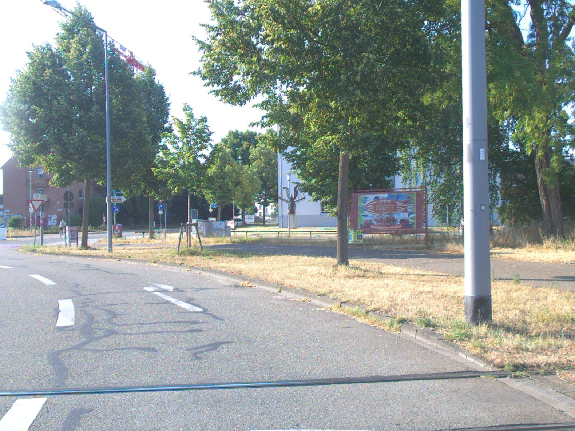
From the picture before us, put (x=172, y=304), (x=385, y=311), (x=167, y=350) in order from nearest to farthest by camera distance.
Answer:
(x=167, y=350), (x=385, y=311), (x=172, y=304)

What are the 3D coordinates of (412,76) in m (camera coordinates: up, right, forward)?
(3.30, 3.11, 14.62)

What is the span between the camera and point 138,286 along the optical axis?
46.3 feet

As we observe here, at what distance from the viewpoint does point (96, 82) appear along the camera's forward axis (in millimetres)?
28043

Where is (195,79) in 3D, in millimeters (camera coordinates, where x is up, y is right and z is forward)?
(3664, -2592, 16536)

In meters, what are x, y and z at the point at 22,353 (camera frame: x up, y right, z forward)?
(-1.54, -3.09, 6.84)

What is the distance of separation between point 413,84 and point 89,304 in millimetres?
8006

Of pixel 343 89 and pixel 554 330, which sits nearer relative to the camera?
pixel 554 330

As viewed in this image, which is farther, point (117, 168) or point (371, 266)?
point (117, 168)

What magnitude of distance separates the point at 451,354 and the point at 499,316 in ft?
6.58

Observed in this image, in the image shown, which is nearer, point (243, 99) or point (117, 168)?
point (243, 99)

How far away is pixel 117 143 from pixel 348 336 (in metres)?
24.1

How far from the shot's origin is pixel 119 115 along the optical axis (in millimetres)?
31145

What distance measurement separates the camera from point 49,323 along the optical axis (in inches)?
350

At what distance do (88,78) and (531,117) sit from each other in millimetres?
21795

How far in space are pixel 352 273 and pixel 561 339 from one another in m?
7.51

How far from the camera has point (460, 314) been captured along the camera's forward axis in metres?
8.55

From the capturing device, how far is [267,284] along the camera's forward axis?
13351 millimetres

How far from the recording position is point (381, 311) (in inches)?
352

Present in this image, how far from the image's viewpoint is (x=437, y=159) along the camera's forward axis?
27993mm

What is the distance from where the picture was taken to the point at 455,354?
6.81 m

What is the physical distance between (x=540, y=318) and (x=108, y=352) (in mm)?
5830

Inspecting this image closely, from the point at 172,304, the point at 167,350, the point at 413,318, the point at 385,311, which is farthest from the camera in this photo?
the point at 172,304
